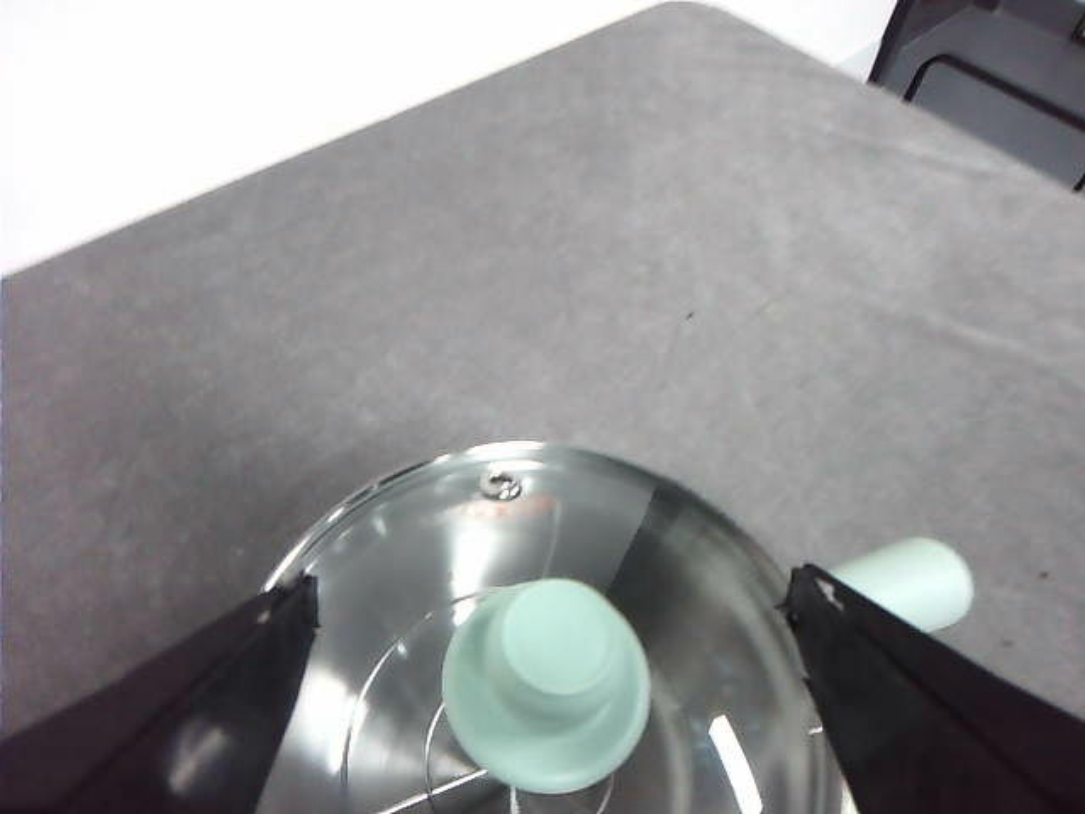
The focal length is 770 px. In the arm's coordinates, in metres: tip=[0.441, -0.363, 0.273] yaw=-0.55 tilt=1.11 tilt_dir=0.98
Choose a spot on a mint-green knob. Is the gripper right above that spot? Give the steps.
Mint-green knob: pixel (546, 684)
Going straight down, the gripper lands at: (542, 735)
Offset right in the picture ≈ 0.000 m
Offset up in the picture ≈ 0.007 m
Picture right, in the arm's axes = (cos(yaw), sin(yaw)) = (cos(-0.55), sin(-0.55)) = (0.853, -0.523)
Picture up, in the arm's axes = (-sin(yaw), cos(yaw)) = (0.523, 0.853)
Move = offset right × picture right + offset up × picture up = 0.000 × (0.853, -0.523) + 0.007 × (0.523, 0.853) = (0.004, 0.006) m
Goal = tip + move = (0.441, -0.363) + (0.004, 0.006) = (0.445, -0.357) m
Length of the move = √(0.004² + 0.006²) = 0.007 m
Lined up (within 0.02 m)? 0.007 < 0.02, so yes
